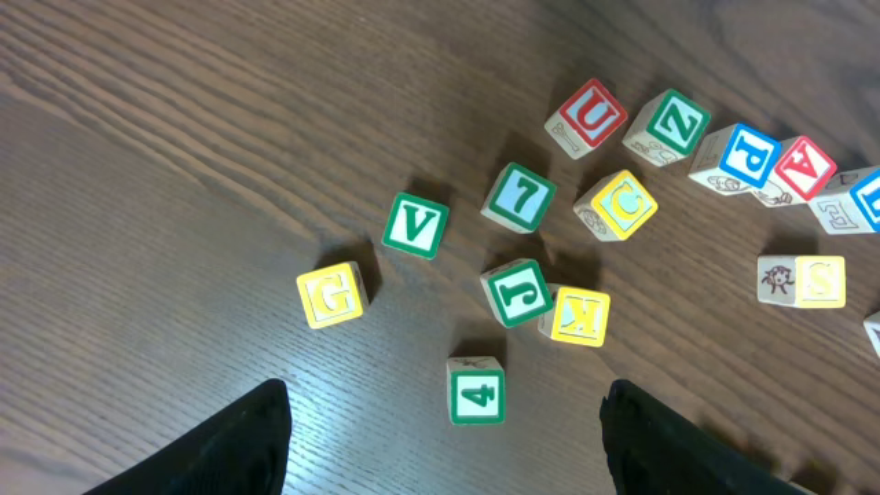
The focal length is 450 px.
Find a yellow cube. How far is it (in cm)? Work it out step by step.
Position in the image: (332, 286)
Opposite edges: (302, 303), (363, 286)
Size in pixels = √((363 − 302)² + (303 − 286)²) = 63 px
Real size ≈ 3.4 cm
Distance = focal length × real size ÷ size in pixels = 450 × 3.4 ÷ 63 = 24.3 cm
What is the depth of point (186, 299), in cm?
26.7
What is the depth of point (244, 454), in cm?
7.8
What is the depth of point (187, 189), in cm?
26.7
